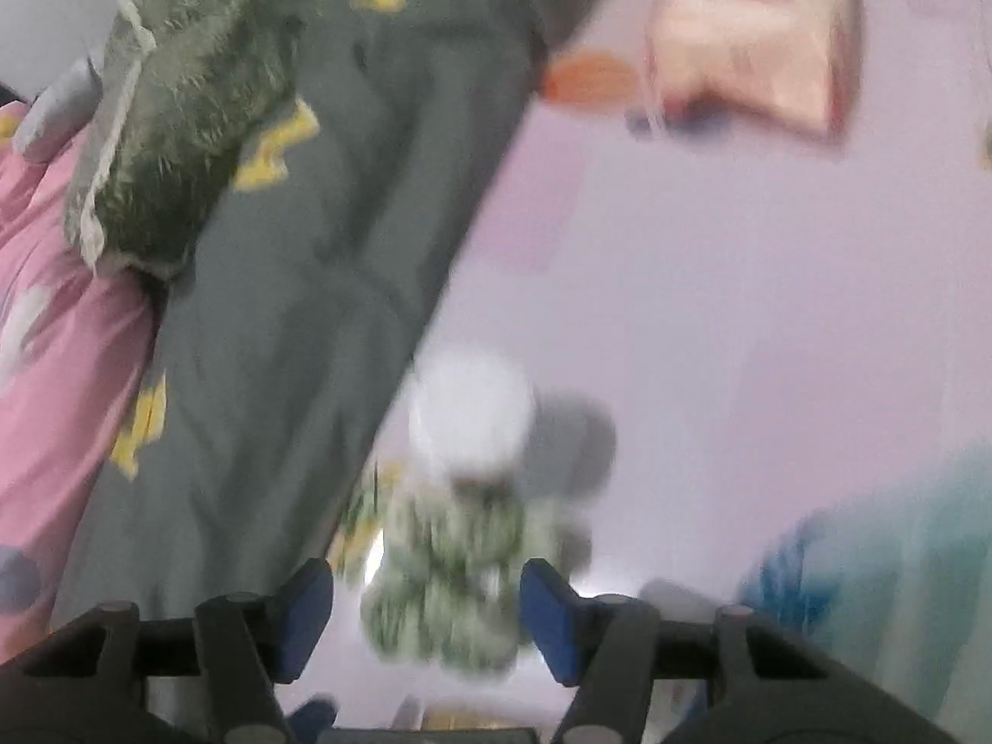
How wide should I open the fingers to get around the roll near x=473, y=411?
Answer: 4.9 centimetres
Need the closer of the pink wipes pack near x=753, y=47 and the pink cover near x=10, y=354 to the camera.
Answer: The pink wipes pack
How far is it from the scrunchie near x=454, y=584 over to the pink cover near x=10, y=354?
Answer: 38.3 centimetres
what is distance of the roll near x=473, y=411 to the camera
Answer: 21.2 centimetres
